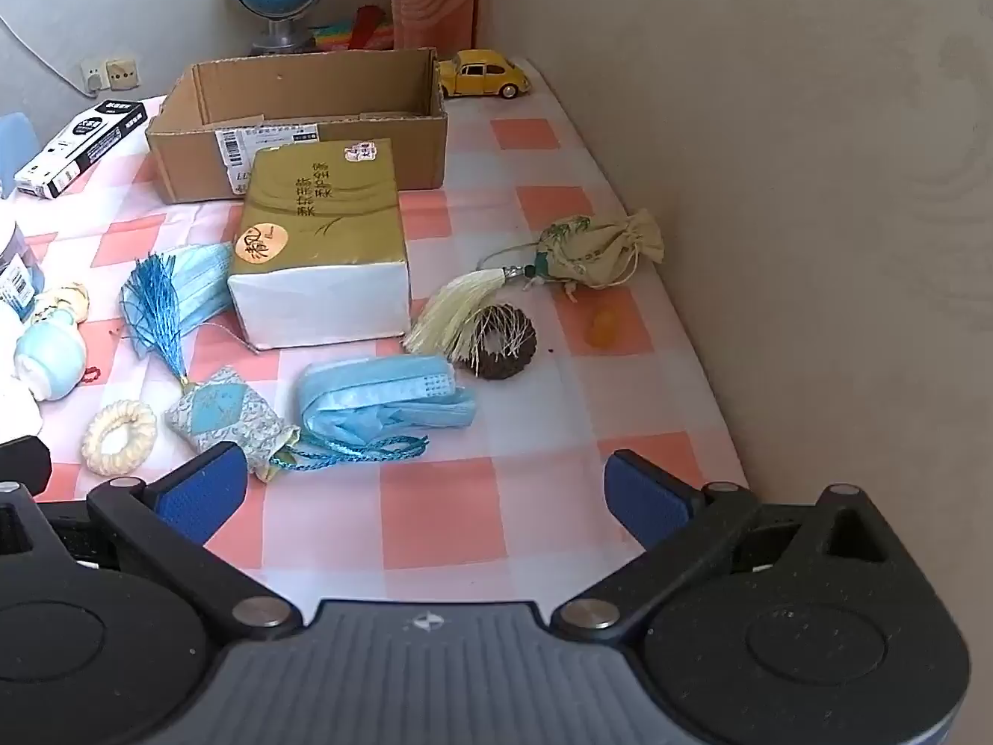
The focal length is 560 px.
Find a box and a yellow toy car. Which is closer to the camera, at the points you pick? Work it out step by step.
Box: at (320, 270), depth: about 27.7 cm
Yellow toy car: at (474, 70), depth: about 51.5 cm
Compare the depths: 27.7 < 51.5
Answer: box
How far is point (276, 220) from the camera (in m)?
0.301
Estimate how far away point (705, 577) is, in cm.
6.3
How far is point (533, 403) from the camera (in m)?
0.291
